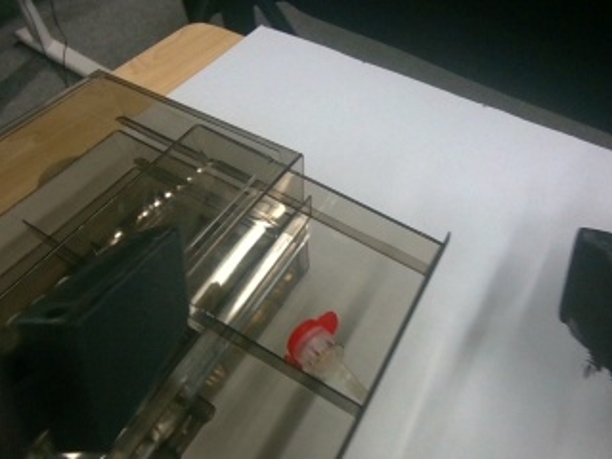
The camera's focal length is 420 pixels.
i need the depth for the surface at (276,419)
22.4 cm
checking depth order, the surface at (264,132) or the surface at (337,412) nearer the camera?
The surface at (337,412)
Less than 34 cm between the lens and the surface at (482,306)?
Yes
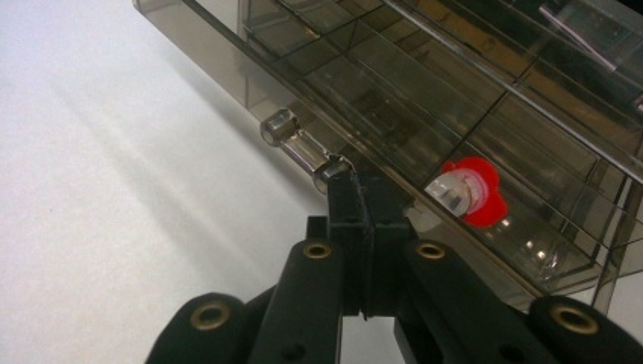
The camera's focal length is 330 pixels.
i need the depth for the surface at (193,152)
19.5 cm
checking depth order, the surface at (191,78) or the surface at (49,119) nearer the camera?
The surface at (49,119)
Less than 50 cm between the lens and the surface at (79,87)?
Yes
